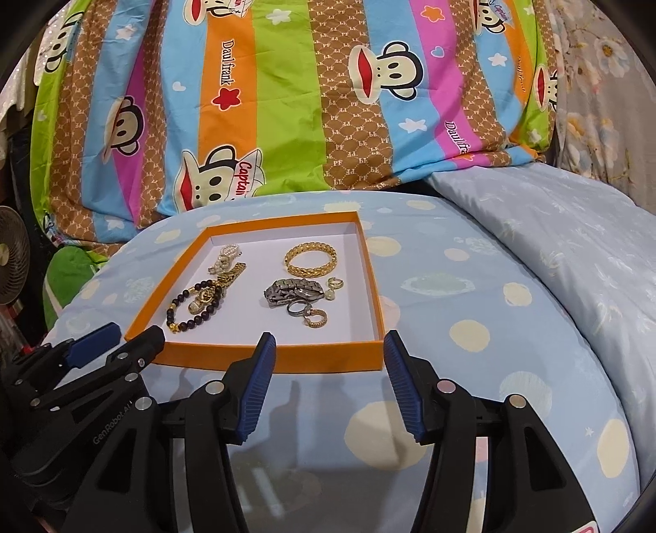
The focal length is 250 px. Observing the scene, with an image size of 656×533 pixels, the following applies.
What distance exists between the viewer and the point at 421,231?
0.325 meters

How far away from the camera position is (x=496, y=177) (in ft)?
1.347

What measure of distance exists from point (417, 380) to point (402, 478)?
77 millimetres

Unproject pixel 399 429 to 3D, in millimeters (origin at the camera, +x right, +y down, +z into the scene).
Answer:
(41, 90, 126)

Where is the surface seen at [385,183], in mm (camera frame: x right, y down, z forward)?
(109, -183, 467)

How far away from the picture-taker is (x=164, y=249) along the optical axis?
1.110 ft

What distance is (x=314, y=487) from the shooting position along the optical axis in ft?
0.334

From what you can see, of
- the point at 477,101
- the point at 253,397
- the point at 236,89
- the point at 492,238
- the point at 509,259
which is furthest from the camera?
the point at 477,101

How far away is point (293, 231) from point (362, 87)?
1.402ft

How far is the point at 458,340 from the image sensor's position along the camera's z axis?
0.573ft

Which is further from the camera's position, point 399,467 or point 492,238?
point 492,238

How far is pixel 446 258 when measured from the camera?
267 mm

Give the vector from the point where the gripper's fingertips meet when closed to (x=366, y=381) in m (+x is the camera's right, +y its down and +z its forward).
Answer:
(0.023, 0.033, 0.028)

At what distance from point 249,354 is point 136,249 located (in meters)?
0.373

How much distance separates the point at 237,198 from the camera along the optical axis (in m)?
0.473

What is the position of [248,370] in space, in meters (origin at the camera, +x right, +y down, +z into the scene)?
(-0.030, 0.035, 0.086)

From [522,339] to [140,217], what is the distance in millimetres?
733

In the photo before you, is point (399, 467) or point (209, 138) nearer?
point (399, 467)

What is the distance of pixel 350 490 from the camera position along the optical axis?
0.325 feet

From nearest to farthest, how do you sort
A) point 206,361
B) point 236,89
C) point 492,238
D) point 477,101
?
point 206,361 → point 492,238 → point 236,89 → point 477,101

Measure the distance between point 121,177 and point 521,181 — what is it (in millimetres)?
961

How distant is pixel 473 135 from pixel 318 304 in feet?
1.917

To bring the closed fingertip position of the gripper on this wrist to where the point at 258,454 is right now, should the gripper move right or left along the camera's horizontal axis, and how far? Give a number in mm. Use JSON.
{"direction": "left", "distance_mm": 43}

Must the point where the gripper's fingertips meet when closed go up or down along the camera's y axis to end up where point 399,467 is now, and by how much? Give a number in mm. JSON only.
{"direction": "down", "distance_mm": 68}

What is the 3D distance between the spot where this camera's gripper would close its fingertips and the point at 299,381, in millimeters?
51

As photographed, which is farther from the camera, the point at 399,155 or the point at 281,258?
the point at 399,155

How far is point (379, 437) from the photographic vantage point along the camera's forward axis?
124 millimetres
